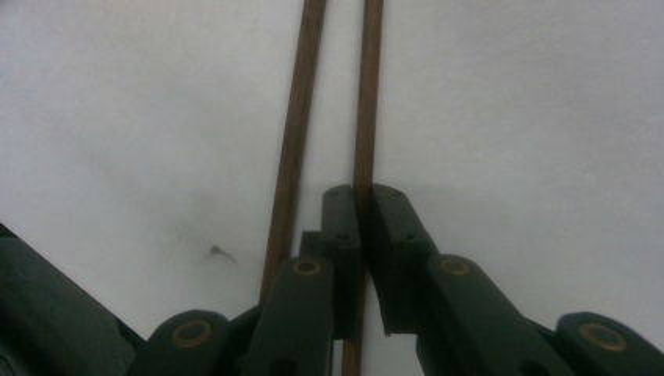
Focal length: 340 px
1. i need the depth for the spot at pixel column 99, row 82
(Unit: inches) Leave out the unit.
4.3
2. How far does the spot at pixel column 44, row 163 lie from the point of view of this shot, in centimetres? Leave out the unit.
11.5
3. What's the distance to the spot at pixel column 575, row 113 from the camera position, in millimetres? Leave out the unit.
101
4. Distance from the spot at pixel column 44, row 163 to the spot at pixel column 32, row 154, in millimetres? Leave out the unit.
5
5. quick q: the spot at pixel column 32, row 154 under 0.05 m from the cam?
No.
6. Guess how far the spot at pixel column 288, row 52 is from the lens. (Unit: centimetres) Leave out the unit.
10.4
